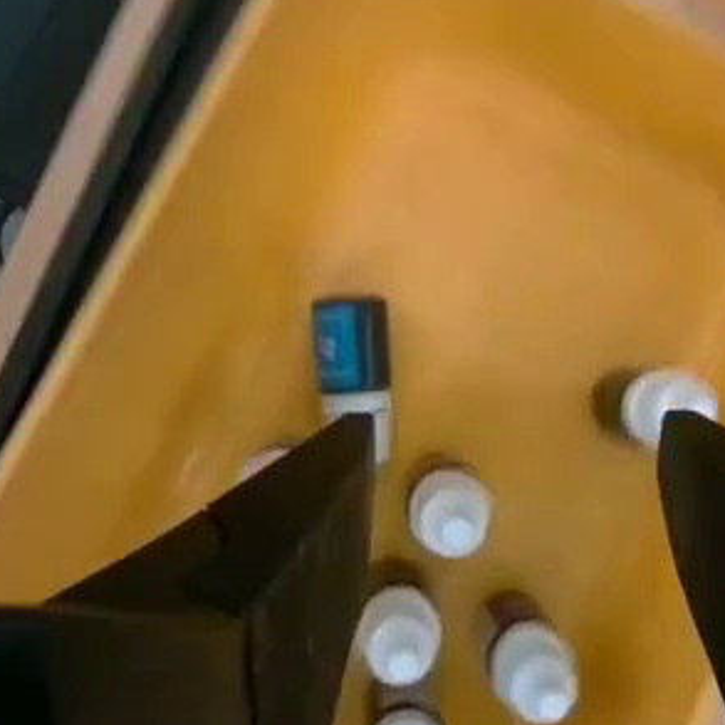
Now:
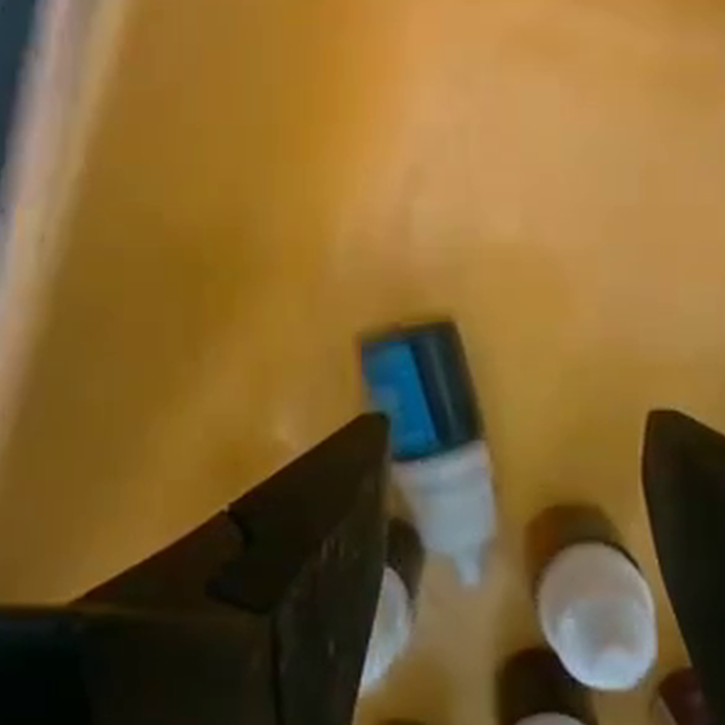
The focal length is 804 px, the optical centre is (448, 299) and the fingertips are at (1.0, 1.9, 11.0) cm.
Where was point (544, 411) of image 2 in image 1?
[438, 381]
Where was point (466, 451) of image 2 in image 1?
[376, 395]
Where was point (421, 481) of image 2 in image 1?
[340, 408]
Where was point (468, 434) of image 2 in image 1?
[380, 383]
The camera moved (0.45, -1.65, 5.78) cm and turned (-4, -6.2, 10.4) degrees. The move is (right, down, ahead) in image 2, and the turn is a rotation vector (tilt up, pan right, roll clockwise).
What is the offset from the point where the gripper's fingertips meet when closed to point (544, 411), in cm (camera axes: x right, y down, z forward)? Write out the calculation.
Same point in image 1: (438, 381)
Lens distortion: small
Corrected for the turn = (438, 381) rotated by (4, 6.2, -10.4) degrees = (535, 318)
Parallax in y = 318 − 411 = -93 px
Pixels from centre = 318 − 299 = 19 px
Depth = (focal length × move down − pixels from centre × move ahead) ÷ parallax = (804 × (-1.65) − 19 × 5.78) ÷ (-93) = (-1326.6 − 109.82) ÷ (-93) = -1436.42 ÷ (-93) = 15.4 cm
Right of the camera = (x − centre x) × depth ÷ focal length = (544 − 448) × 15.4 ÷ 804 = 1.8 cm
Down from the camera = (y − centre y) × depth ÷ focal length = (411 − 299) × 15.4 ÷ 804 = 2.1 cm
Offset = (right, down, depth) − fingertips = (1.8, 2.1, 15.4) − (1.0, 1.9, 11.0) = (0.8, 0.2, 4.4) cm
Between the fingers? no
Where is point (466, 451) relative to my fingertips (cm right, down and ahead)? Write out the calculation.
Same point in image 1: (376, 395)
Lens distortion: small
Corrected for the turn = (376, 395) rotated by (4, 6.2, -10.4) degrees = (476, 342)
Parallax in y = 342 − 451 = -109 px
Pixels from centre = 342 − 299 = 43 px
Depth = (focal length × move down − pixels from centre × move ahead) ÷ parallax = (804 × (-1.65) − 43 × 5.78) ÷ (-109) = (-1326.6 − 248.54) ÷ (-109) = -1575.14 ÷ (-109) = 14.5 cm
Right of the camera = (x − centre x) × depth ÷ focal length = (466 − 448) × 14.5 ÷ 804 = 0.3 cm
Down from the camera = (y − centre y) × depth ÷ focal length = (451 − 299) × 14.5 ÷ 804 = 2.7 cm
Offset = (right, down, depth) − fingertips = (0.3, 2.7, 14.5) − (1.0, 1.9, 11.0) = (-0.7, 0.8, 3.5) cm
Between the fingers? no
